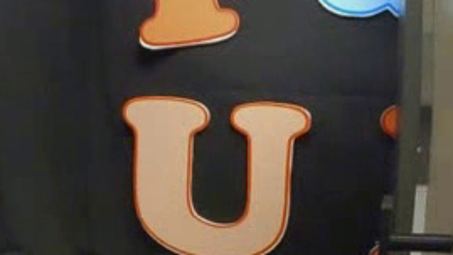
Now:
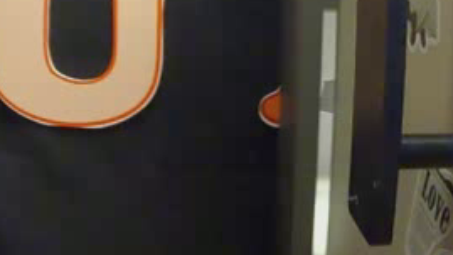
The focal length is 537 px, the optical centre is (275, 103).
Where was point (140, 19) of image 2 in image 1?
[270, 178]
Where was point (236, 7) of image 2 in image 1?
[354, 173]
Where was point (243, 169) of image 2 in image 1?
out of view
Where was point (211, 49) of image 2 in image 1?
[330, 201]
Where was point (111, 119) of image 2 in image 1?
out of view
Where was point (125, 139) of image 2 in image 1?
out of view
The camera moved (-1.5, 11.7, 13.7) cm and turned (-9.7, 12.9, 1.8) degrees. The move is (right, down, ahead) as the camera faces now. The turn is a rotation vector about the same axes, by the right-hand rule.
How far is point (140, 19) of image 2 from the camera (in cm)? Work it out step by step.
Same point in image 1: (270, 178)
Lens distortion: too large to triangulate
Depth by eye: about 72.0 cm
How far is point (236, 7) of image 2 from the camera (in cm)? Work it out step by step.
Same point in image 1: (354, 173)
Lens distortion: too large to triangulate
Depth by eye: about 72.7 cm
